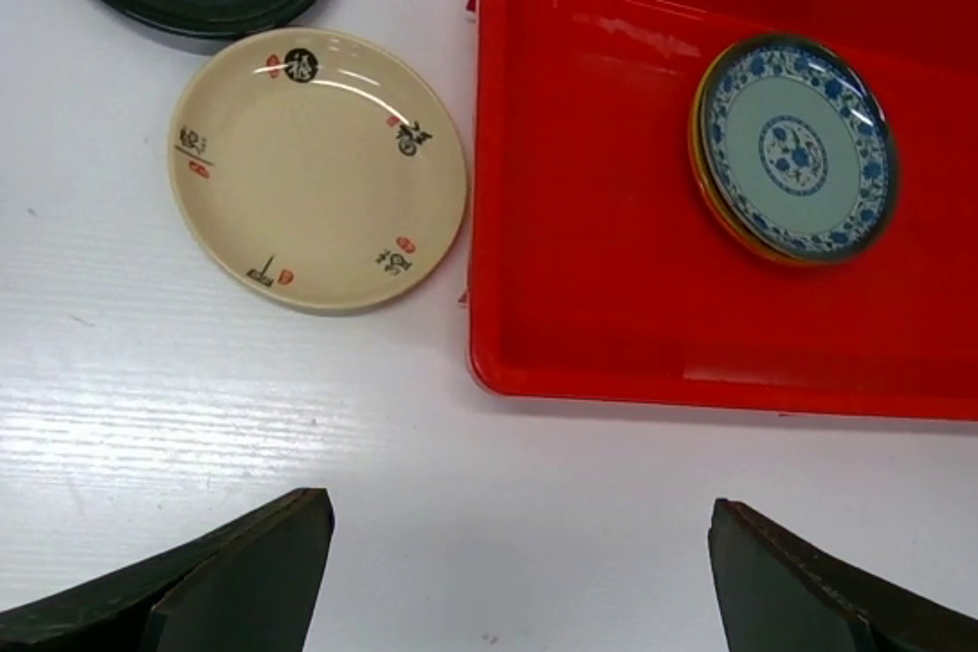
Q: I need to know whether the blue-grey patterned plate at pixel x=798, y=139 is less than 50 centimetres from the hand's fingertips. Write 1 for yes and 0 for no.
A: 1
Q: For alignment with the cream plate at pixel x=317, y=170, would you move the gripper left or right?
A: Left
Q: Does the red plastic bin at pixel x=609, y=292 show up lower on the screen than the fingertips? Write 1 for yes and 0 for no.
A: 0
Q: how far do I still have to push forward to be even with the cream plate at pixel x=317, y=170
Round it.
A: Approximately 10 inches
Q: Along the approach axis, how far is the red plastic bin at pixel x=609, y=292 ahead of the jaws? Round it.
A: Approximately 10 inches
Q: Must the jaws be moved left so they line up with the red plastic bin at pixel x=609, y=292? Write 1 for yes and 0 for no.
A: 0
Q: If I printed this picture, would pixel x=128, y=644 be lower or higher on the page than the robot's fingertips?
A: Lower
